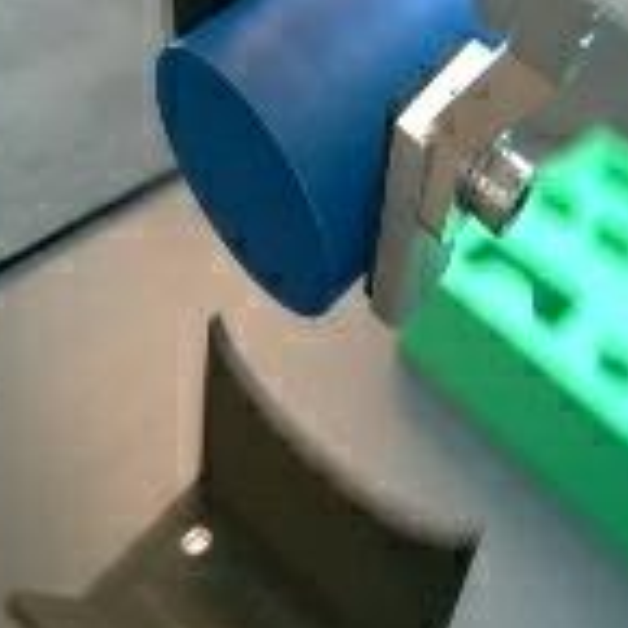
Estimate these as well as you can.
Query: From the camera, how far is the dark notched fixture at <249, 621>?
Result: It's about 0.270 m away.
Query: Taking point <114, 617> as the reference, how far behind it is point <67, 218> in depth?
Result: That's about 0.153 m.
Query: Say how far point <547, 348> is from the dark notched fixture at <249, 621>.
Result: Close to 0.177 m.
Query: Roughly how far is point <67, 218> from point <106, 322> in the actual scene?
Result: Around 0.072 m, point to point.
Query: I'd like the distance from the camera to point <560, 612>.
Result: 0.307 m, roughly.
Query: Estimate how far from the lens point <214, 240> is.
Result: About 0.442 m.
Query: Give me the depth of point <106, 322>.
Result: It's roughly 0.375 m from the lens.
Query: In this picture, how far from the camera is point <547, 348>?
Result: Estimated at 0.341 m.
